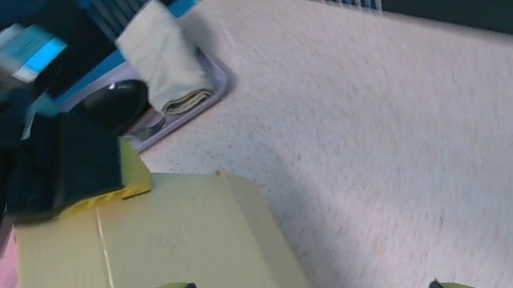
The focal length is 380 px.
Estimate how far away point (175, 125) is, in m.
0.521
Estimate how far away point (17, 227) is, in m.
0.209
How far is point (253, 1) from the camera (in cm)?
68.3
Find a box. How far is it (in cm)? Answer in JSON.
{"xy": [203, 230], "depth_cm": 26.6}
